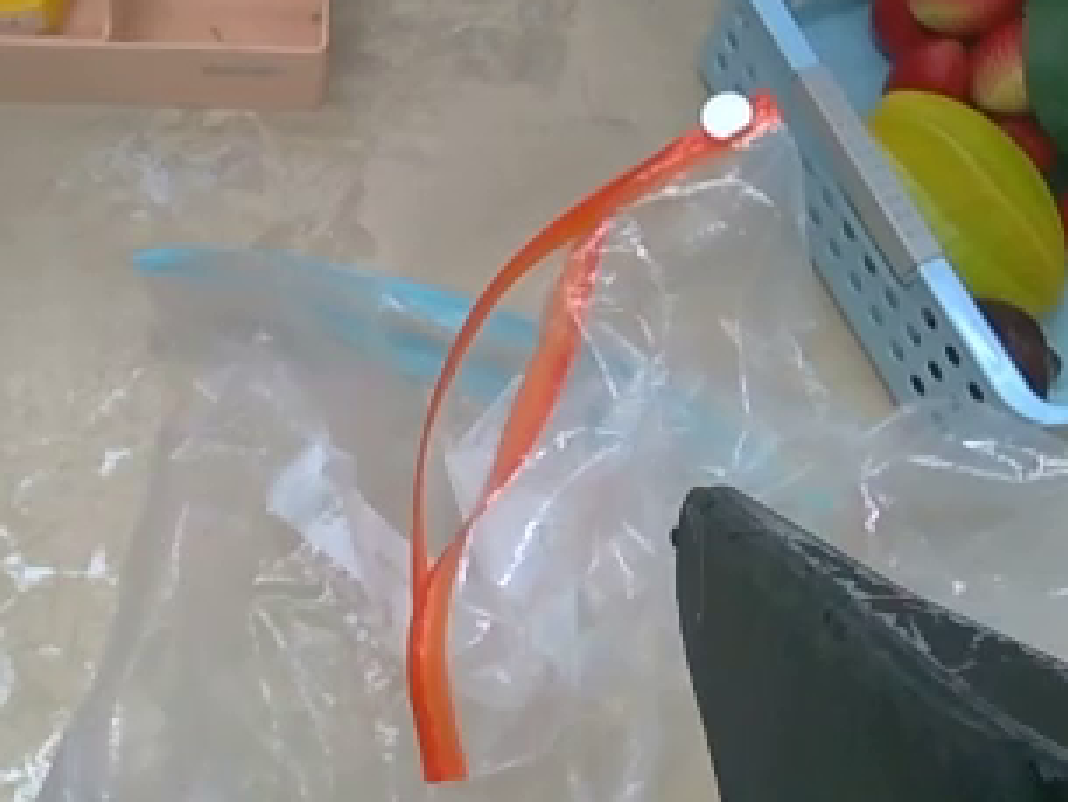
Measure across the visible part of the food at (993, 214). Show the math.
Real span: about 9.1 cm
Endpoints: (920, 93), (1048, 305)
Span in pixels = sqrt((1048 - 920)^2 + (305 - 93)^2) = 248 px
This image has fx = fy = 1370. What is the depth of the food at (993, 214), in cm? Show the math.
Depth = focal length * real span / span in pixels = 1370 * 9.1 / 248 = 50.3 cm
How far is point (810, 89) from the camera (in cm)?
46.7
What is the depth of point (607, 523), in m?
0.413
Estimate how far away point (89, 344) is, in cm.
50.5
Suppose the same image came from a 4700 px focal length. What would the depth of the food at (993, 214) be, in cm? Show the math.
Depth = focal length * real span / span in pixels = 4700 * 9.1 / 248 = 172.5 cm
